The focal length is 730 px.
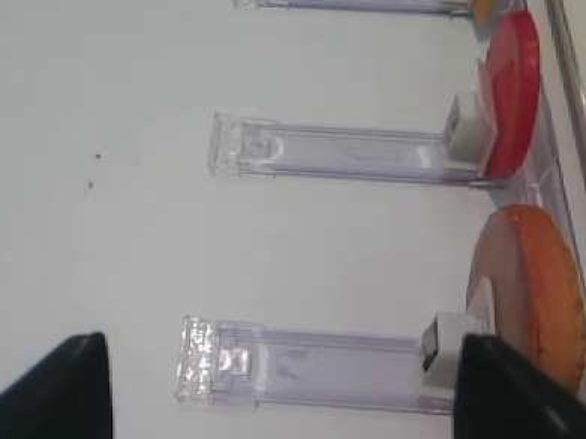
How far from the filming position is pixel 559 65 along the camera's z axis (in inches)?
17.59

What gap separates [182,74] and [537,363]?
10.79 inches

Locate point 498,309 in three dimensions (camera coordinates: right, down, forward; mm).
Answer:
(77, 34, 281)

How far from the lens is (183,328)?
0.341m

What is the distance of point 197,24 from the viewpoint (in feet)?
1.507

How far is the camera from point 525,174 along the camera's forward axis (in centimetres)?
39.6

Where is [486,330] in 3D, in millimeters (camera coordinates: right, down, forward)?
(75, 43, 288)

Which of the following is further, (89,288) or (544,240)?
(89,288)

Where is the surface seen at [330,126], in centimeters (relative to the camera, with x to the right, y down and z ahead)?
(2.1, -5.3, 41.4)

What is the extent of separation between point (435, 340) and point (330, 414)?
59mm

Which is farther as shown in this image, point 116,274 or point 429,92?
point 429,92

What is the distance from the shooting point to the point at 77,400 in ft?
0.332

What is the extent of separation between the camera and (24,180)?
387 millimetres

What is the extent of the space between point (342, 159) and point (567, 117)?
13.3cm

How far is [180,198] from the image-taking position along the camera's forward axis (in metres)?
0.382

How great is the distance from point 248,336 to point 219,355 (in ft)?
0.052

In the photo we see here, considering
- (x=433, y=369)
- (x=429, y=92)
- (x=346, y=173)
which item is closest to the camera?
(x=433, y=369)

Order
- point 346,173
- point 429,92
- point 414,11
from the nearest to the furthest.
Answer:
point 346,173
point 429,92
point 414,11

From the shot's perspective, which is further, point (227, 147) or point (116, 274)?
point (227, 147)

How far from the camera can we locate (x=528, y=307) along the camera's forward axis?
0.252m

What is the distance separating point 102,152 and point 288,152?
0.102m

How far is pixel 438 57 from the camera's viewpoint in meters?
0.447
